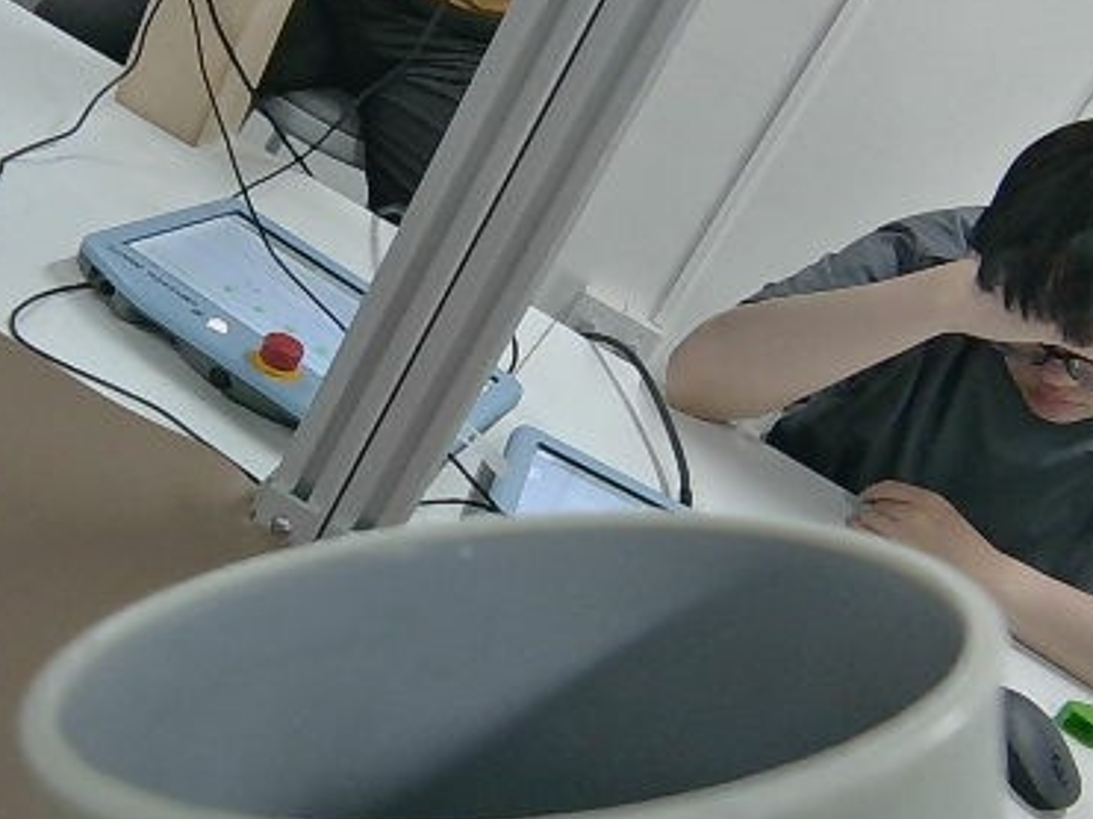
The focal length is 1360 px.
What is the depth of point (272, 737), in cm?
14.6
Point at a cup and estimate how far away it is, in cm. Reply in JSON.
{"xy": [519, 791], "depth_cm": 15.5}
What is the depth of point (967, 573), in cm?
114.9
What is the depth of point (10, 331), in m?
0.875
